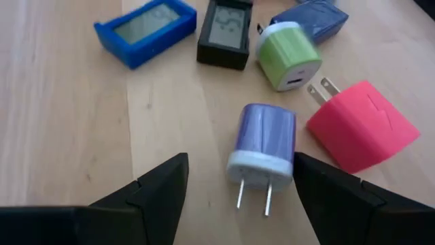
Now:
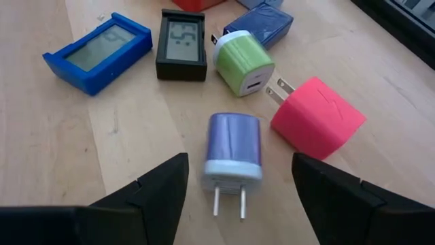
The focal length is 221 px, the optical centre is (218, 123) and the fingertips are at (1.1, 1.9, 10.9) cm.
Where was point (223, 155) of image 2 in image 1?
[253, 147]
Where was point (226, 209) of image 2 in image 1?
[249, 204]
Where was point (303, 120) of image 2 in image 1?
[345, 124]
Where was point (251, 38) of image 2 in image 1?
[300, 31]
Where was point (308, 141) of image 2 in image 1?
[347, 149]
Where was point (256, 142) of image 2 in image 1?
[290, 138]
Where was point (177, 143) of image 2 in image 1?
[206, 128]
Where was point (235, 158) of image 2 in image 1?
[266, 151]
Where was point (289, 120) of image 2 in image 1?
[329, 123]
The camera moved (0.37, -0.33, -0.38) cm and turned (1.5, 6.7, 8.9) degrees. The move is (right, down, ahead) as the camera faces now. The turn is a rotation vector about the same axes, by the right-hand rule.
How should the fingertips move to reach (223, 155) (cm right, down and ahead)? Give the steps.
Same point in image 1: (253, 147)
Lens distortion: small
Without the rotation = (253, 147) rotated by (-1.5, -6.7, -8.9) degrees = (231, 149)
Parallax in x = 231 - 223 = 8 px, too small to triangulate
Estimated depth ~ 10.4 cm
Right of the camera = (x - centre x) * depth / focal length = (223 - 218) * 10.4 / 221 = 0.2 cm
Down from the camera = (y - centre y) * depth / focal length = (155 - 123) * 10.4 / 221 = 1.5 cm
Offset = (right, down, depth) - fingertips = (0.2, 1.5, 10.4) - (1.1, 1.9, 10.9) = (-0.9, -0.4, -0.5) cm
Between the fingers? yes
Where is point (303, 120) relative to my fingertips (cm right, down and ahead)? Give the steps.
Same point in image 1: (345, 124)
Lens distortion: small
Without the rotation = (345, 124) rotated by (-1.5, -6.7, -8.9) degrees = (312, 113)
Parallax in x = 312 - 303 = 9 px, too small to triangulate
Estimated depth ~ 12.2 cm
Right of the camera = (x - centre x) * depth / focal length = (303 - 218) * 12.2 / 221 = 4.7 cm
Down from the camera = (y - centre y) * depth / focal length = (120 - 123) * 12.2 / 221 = -0.2 cm
Offset = (right, down, depth) - fingertips = (4.7, -0.2, 12.2) - (1.1, 1.9, 10.9) = (3.6, -2.1, 1.3) cm
Between the fingers? no
